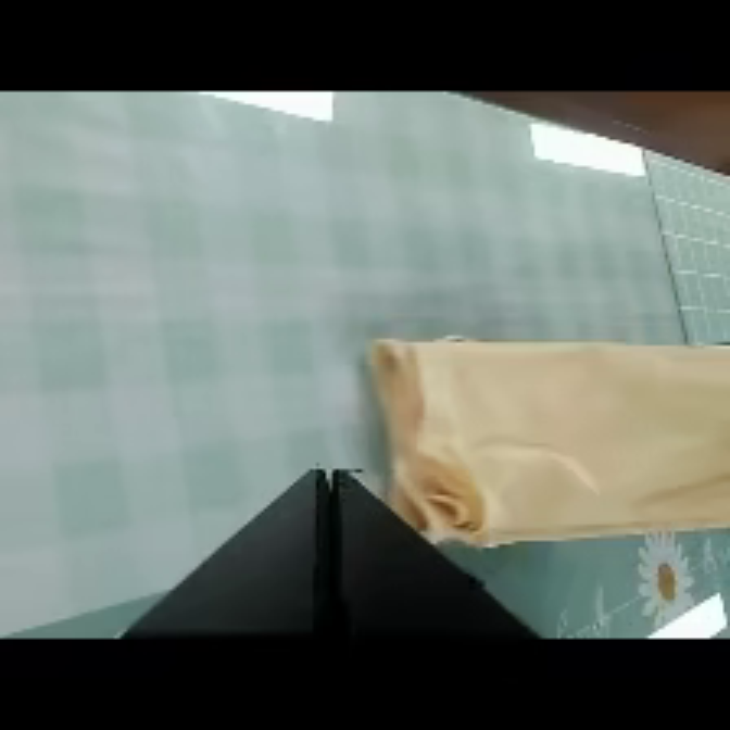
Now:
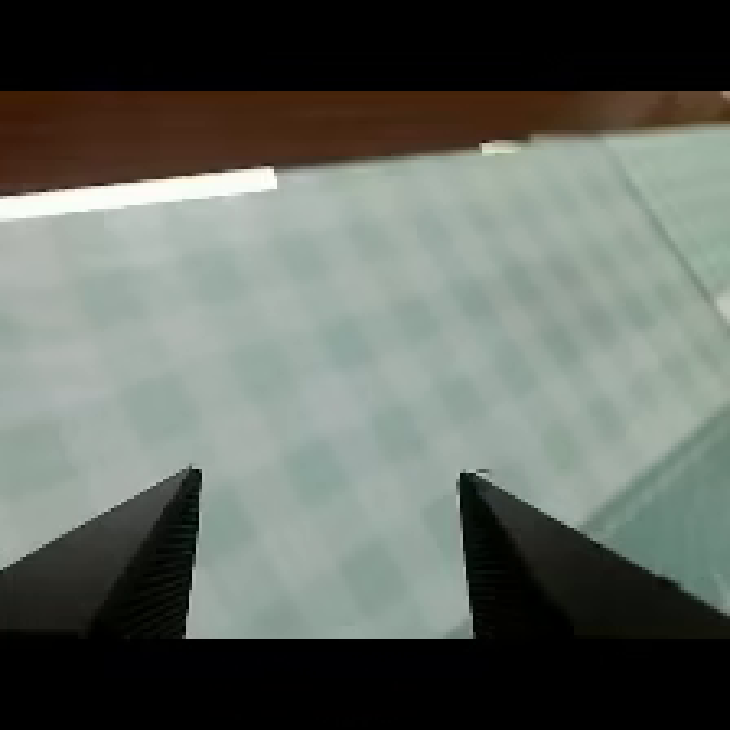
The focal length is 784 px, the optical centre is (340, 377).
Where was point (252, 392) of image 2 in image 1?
[256, 250]
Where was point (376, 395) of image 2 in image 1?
[362, 301]
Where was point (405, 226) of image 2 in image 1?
[441, 172]
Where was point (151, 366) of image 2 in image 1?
[176, 189]
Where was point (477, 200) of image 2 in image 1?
[513, 178]
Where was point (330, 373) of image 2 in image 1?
[329, 265]
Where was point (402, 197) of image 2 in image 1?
[447, 146]
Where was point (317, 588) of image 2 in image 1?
[253, 435]
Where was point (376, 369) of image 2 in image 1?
[370, 280]
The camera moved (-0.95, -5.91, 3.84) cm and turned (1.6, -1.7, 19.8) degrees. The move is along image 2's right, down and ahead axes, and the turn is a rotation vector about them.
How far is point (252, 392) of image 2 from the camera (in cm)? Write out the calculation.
Match in image 1: (256, 250)
Lens distortion: small
Corrected for the turn = (256, 250) rotated by (-1.6, 1.7, -19.8) degrees = (245, 304)
Disparity in y = 304 - 392 = -88 px
Pixels from centre = 304 - 377 = -73 px
Depth = (focal length * move down - pixels from centre * move ahead) / disparity = (784 * (-5.91) - (-73) * 3.84) / (-88) = (-4633.44 - (-280.32)) / (-88) = -4353.12 / (-88) = 49.5 cm
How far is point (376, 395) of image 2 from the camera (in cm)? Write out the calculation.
Match in image 1: (362, 301)
Lens distortion: small
Corrected for the turn = (362, 301) rotated by (-1.6, 1.7, -19.8) degrees = (361, 316)
Disparity in y = 316 - 395 = -79 px
Pixels from centre = 316 - 377 = -61 px
Depth = (focal length * move down - pixels from centre * move ahead) / disparity = (784 * (-5.91) - (-61) * 3.84) / (-79) = (-4633.44 - (-234.24)) / (-79) = -4399.2 / (-79) = 55.7 cm
